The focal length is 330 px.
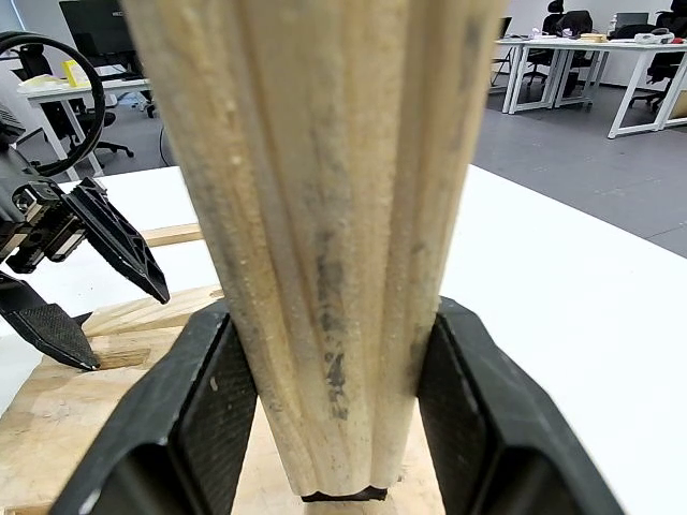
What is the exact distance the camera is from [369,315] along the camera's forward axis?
6.5 centimetres

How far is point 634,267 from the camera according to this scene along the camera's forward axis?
282mm

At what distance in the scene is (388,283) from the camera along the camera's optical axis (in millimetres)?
62

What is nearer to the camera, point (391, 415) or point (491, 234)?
point (391, 415)

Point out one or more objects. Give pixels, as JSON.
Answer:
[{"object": "dark monitor", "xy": [97, 27]}]

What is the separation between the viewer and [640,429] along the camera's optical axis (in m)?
0.17

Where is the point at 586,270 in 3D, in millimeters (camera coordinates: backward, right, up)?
(-283, 215, 6)

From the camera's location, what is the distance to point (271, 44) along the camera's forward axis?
1.68 inches

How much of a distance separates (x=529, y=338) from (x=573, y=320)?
0.04m

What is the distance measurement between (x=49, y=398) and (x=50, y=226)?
0.10 meters

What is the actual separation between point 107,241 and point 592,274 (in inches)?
14.16

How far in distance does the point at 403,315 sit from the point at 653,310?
0.929ft

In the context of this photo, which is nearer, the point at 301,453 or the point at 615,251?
the point at 301,453

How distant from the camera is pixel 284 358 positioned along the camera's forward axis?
0.07 metres

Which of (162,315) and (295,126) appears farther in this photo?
(162,315)

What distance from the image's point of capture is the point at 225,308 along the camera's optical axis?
74 mm

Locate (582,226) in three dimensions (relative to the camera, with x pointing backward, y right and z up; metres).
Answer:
(-0.342, 0.255, 0.054)

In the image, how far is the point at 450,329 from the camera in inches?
2.62
